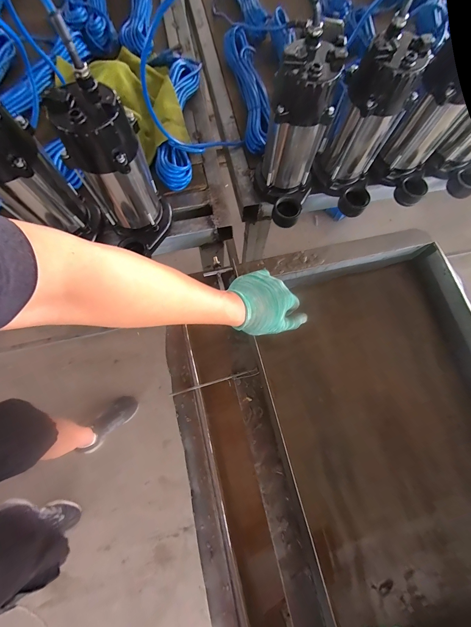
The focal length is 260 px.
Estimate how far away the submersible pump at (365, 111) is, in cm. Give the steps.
Edge pixels: (407, 3), (326, 192)
Physical span ≈ 36.7 cm
Apparent span = √((407 − 326)² + (192 − 3)²) = 206 px
Depth = focal length × physical span / apparent span = 260 × 36.7 / 206 = 46.3 cm
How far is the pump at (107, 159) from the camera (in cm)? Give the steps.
Edge pixels: (75, 70), (150, 256)
Physical span ≈ 31.8 cm
Apparent span = √((150 − 75)² + (256 − 70)²) = 201 px
Depth = focal length × physical span / apparent span = 260 × 31.8 / 201 = 41.1 cm
